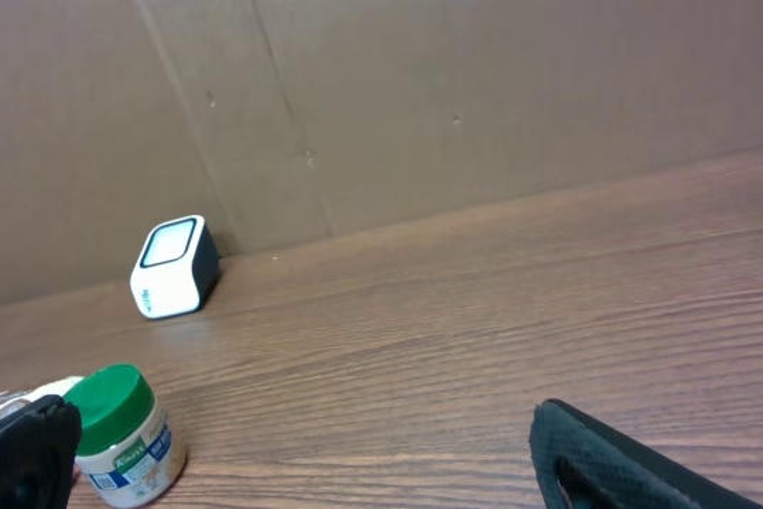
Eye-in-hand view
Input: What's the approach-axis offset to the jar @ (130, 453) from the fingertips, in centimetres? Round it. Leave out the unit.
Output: 15
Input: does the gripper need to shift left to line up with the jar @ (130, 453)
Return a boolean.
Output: True
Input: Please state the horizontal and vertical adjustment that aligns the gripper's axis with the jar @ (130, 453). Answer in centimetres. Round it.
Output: left by 12, down by 18
